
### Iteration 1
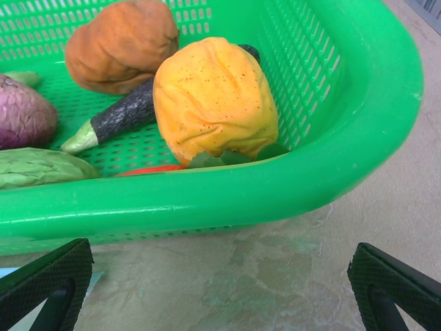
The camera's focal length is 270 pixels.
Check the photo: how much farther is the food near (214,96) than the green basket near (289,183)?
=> 2.4 in
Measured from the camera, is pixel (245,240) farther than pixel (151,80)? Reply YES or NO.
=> NO

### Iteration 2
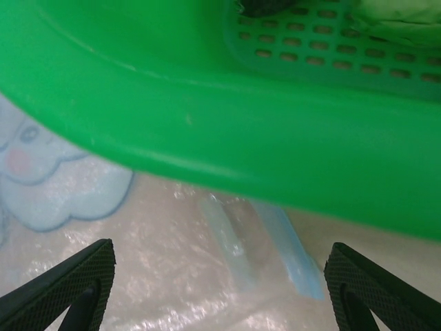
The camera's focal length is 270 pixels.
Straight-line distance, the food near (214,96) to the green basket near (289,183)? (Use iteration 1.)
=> 2.9 in
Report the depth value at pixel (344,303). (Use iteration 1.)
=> 5.2 in

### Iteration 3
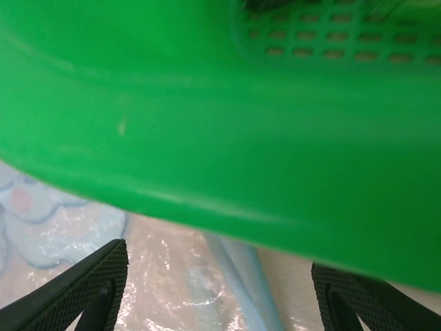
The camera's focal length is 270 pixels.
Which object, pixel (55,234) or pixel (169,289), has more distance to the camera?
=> Pixel (55,234)
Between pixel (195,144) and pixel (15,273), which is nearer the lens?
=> Pixel (195,144)

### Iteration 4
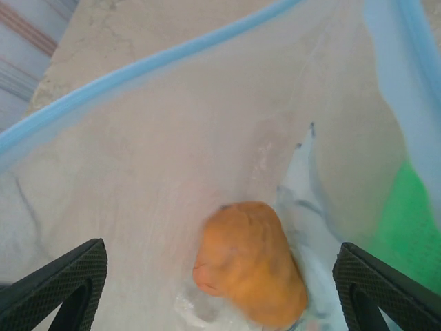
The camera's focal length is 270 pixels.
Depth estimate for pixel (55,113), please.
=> 18.7 in
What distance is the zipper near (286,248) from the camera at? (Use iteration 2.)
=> 5.1 in
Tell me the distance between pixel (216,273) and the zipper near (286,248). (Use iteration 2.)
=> 1.5 in
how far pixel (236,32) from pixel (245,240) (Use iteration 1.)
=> 7.9 in
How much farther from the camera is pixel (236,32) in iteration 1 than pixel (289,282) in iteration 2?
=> 5.1 in
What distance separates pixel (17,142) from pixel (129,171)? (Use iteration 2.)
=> 3.0 in
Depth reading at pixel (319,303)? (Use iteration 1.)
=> 5.2 in
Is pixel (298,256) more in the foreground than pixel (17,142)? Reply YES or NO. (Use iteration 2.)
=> YES
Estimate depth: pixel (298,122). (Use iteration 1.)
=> 6.1 in
